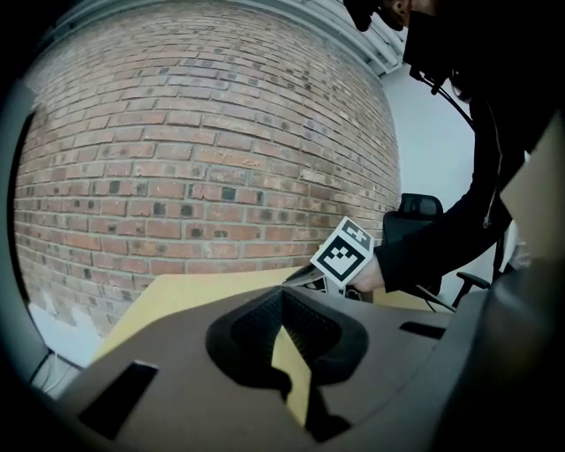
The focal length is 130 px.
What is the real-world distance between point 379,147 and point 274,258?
1014mm

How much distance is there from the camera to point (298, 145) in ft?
1.567

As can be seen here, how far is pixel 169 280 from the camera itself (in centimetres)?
28.3

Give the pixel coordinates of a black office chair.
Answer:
(415, 213)

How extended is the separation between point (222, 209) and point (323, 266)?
1.089 feet

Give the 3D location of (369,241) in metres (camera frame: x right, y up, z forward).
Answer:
(0.138, -0.027, 0.186)

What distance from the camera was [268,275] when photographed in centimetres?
39.6

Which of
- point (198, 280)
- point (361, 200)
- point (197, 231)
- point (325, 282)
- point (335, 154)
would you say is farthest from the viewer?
point (361, 200)

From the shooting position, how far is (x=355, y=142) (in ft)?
2.048

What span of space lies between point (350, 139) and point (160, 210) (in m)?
0.895

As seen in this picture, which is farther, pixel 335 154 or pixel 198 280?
pixel 335 154

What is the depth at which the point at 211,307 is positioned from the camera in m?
0.066

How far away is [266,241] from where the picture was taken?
17.99 inches

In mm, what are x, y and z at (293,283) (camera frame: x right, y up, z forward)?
(24, -118, 248)

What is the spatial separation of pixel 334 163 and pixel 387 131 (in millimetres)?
879

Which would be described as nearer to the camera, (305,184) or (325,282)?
(325,282)

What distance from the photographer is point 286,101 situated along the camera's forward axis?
0.436 metres

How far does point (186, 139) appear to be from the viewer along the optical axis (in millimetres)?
317
